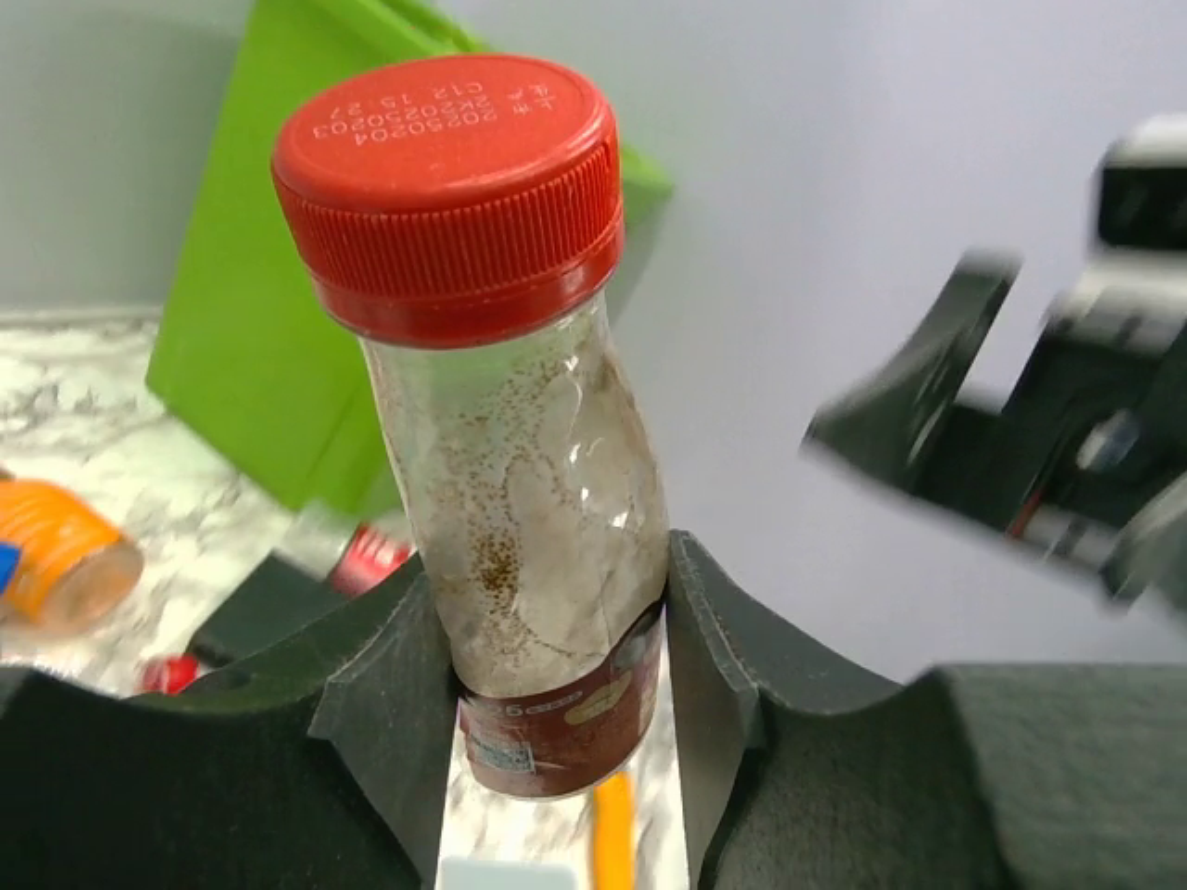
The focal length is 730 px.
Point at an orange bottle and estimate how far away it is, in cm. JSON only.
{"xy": [80, 564], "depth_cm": 40.5}
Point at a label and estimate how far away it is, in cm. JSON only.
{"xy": [553, 742], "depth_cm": 13.4}
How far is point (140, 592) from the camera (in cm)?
47.9
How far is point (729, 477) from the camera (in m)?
0.756
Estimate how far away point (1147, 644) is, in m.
0.646
